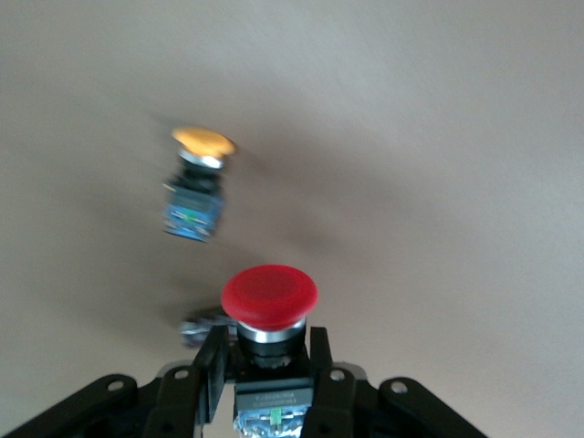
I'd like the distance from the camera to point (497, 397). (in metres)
Roughly 0.360 m from the viewpoint.
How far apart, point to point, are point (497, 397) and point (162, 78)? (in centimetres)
That's roughly 43.2 cm.
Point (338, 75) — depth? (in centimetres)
Close to 25.7 cm.
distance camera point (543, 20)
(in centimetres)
The depth is 24.3 cm.
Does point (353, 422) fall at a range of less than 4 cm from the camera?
No.
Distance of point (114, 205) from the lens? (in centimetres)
It's 29.4 cm away.
